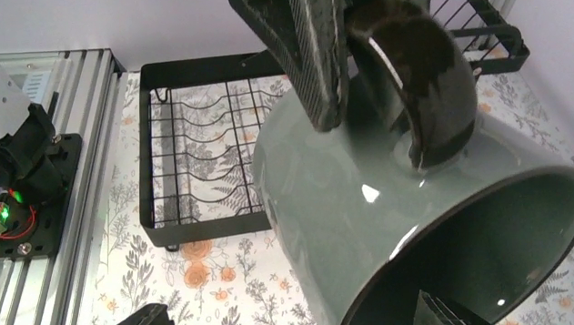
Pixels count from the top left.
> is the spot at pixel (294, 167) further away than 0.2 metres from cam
No
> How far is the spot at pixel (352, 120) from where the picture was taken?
10.9 centimetres
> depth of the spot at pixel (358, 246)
9.4 centimetres
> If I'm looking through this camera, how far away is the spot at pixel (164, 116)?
63.5 centimetres
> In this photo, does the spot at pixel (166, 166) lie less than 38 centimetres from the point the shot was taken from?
No
